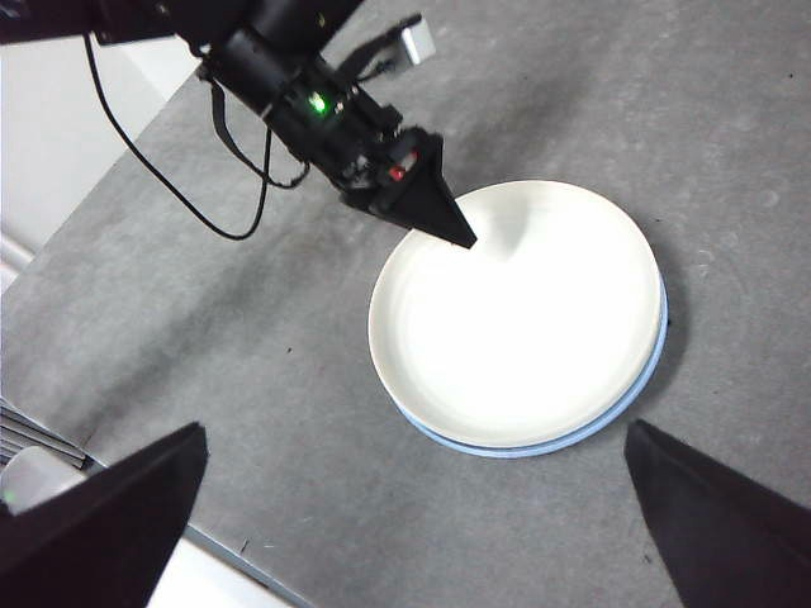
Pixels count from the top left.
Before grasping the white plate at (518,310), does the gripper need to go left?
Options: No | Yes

No

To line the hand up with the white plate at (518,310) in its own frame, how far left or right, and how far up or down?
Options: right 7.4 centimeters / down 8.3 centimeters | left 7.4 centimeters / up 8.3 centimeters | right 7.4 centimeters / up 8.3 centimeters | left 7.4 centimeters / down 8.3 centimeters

right 7.4 centimeters / down 8.3 centimeters

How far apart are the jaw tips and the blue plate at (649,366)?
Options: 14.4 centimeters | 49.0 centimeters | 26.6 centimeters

26.6 centimeters

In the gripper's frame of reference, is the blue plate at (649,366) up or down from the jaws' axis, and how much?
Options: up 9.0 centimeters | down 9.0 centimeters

down 9.0 centimeters

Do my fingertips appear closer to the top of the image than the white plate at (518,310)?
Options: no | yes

no

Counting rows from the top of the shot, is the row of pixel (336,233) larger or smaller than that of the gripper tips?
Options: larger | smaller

smaller

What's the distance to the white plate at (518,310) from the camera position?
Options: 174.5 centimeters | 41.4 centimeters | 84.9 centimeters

41.4 centimeters

